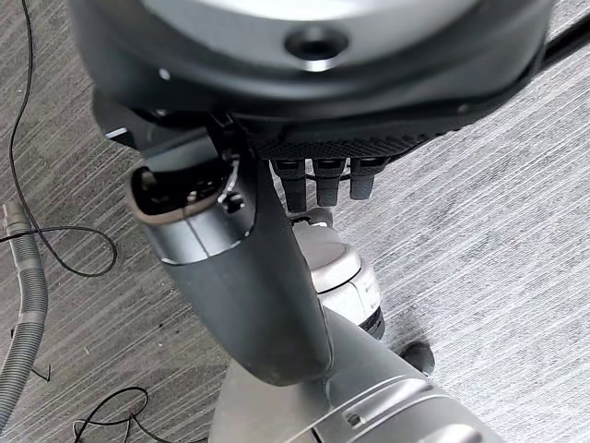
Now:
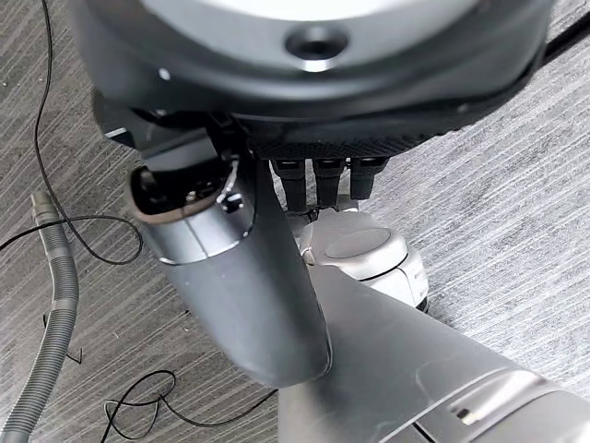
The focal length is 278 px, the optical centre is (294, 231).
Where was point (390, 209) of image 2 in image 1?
[362, 222]
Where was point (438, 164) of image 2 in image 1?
[406, 181]
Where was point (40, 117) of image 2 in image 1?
[16, 127]
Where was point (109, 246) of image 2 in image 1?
[82, 258]
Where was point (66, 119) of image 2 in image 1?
[44, 130]
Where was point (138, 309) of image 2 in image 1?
[110, 323]
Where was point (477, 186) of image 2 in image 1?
[444, 202]
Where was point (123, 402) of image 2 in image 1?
[92, 422]
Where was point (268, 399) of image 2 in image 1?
hidden
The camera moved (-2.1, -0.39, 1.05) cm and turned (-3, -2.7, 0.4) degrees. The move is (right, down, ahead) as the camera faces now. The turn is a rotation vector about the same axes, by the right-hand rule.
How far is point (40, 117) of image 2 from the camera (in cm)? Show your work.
Same point in image 1: (16, 127)
Lens distortion: small
Corrected for the turn = (16, 127) rotated by (3, 2.7, -0.4) degrees = (35, 117)
Disparity in x = 35 - 40 = -5 px, too small to triangulate
Depth ≈ 57.6 cm
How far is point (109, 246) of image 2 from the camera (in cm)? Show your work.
Same point in image 1: (82, 258)
Lens distortion: small
Corrected for the turn = (82, 258) rotated by (3, 2.7, -0.4) degrees = (103, 244)
Disparity in x = 103 - 109 = -6 px, too small to triangulate
Depth ≈ 61.8 cm
